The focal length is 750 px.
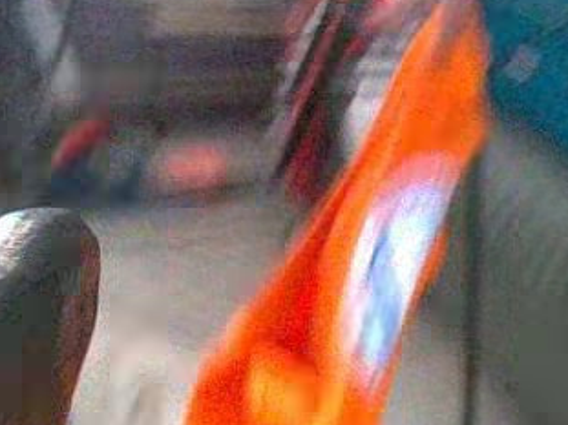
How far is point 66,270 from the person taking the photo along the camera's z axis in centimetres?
8.7

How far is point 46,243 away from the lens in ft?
0.282

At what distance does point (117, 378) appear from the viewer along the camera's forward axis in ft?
3.628

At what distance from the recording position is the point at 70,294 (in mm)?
89

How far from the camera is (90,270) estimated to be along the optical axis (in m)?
0.097

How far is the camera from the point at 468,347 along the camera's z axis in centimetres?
102.2

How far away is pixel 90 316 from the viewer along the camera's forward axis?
100 mm

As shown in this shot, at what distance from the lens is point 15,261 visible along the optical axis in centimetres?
8.0

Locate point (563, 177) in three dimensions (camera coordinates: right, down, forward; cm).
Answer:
(37.2, -4.6, 98.5)

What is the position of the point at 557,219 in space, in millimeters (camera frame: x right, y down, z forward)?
(356, 10, 963)

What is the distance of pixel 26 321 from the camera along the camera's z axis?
77 millimetres
